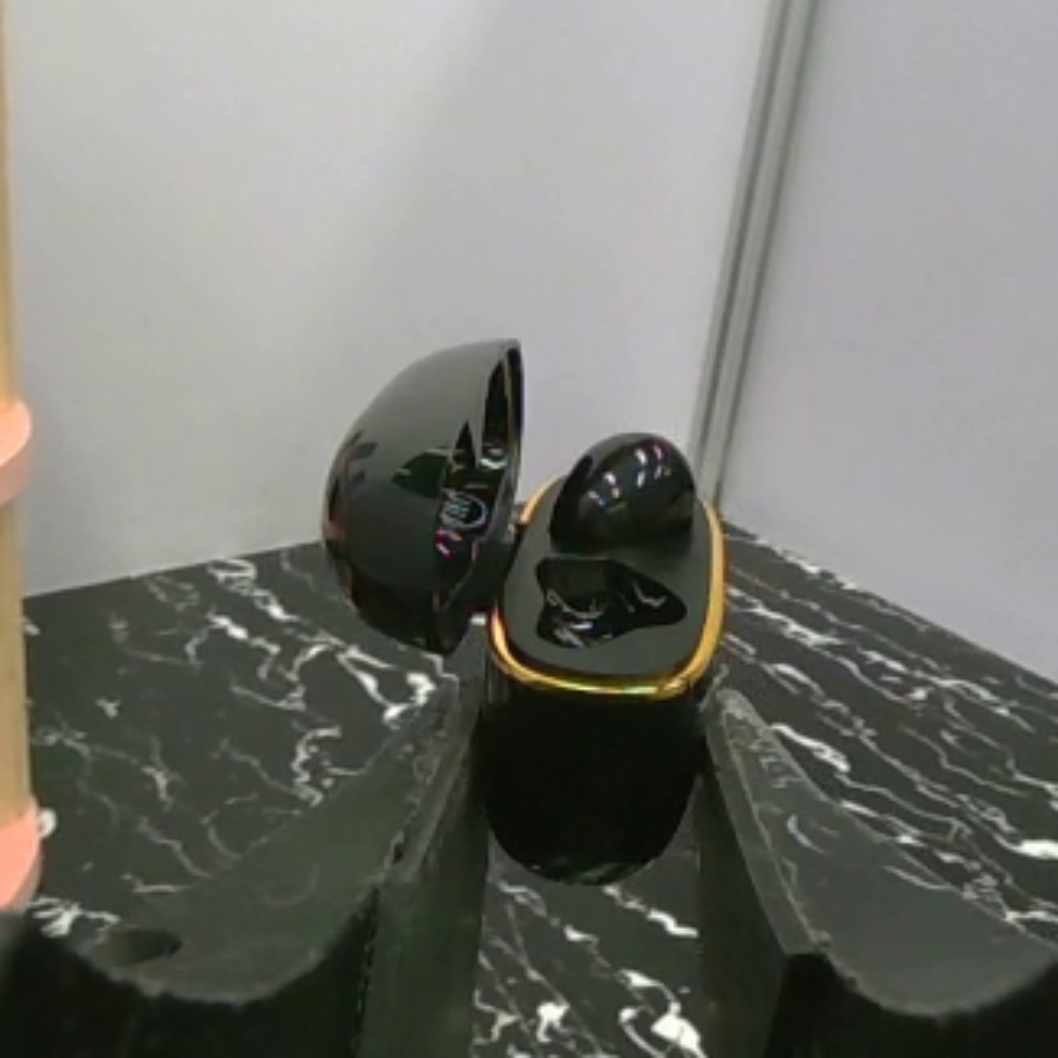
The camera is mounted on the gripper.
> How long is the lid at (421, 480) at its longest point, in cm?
3 cm
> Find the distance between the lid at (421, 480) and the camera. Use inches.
5 in
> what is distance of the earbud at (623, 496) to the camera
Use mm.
133 mm
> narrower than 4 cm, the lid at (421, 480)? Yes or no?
Yes
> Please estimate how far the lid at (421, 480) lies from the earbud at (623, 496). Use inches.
1 in
